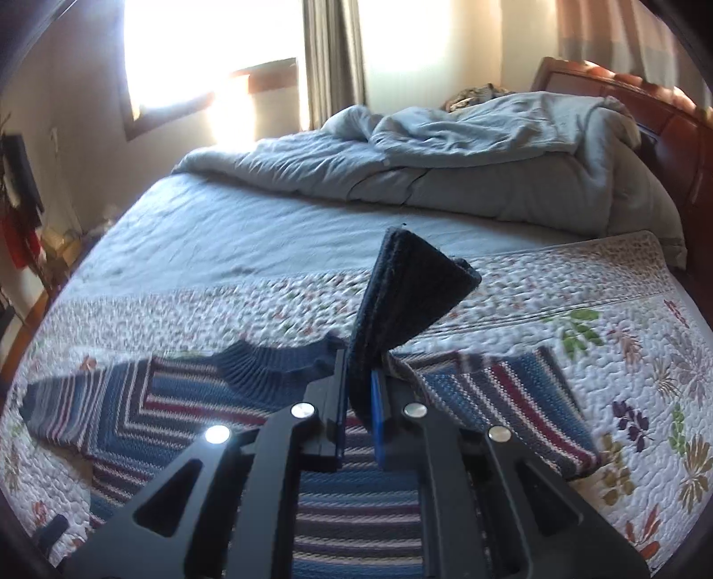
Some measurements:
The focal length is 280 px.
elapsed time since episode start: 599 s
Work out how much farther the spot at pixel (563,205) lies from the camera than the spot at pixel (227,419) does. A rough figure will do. About 19 cm
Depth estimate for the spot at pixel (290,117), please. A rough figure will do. About 142 cm
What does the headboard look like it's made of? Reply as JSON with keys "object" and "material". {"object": "headboard", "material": "wood"}
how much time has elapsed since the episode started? 599 s
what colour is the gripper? black or dark grey
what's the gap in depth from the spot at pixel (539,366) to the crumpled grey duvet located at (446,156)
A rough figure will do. About 25 cm
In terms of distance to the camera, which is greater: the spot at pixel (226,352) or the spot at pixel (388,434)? The spot at pixel (226,352)
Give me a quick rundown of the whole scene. A two-jawed gripper is holding part of a striped knit sweater over a bed in a bedroom. The sweater is spread out on a floral bedspread, with bunched-up bedding further back. Bright light is coming in through a window at the upper left.
